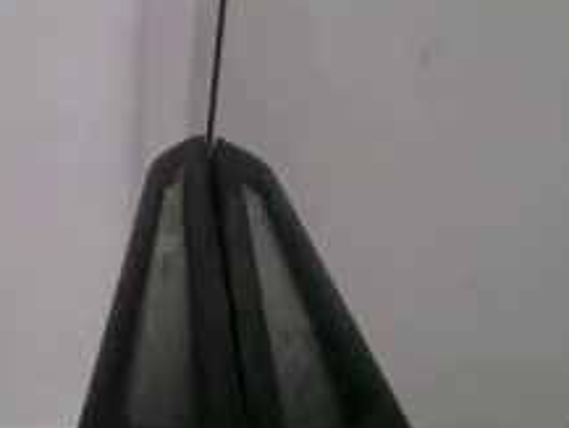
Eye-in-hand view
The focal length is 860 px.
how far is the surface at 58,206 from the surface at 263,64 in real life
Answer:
34.1 centimeters
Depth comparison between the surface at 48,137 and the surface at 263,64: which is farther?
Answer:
The surface at 48,137
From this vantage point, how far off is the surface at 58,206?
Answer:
57.5 centimeters
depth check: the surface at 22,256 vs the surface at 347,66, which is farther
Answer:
The surface at 22,256
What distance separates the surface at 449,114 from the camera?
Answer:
30.5 centimeters
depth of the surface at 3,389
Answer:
68.9 centimeters
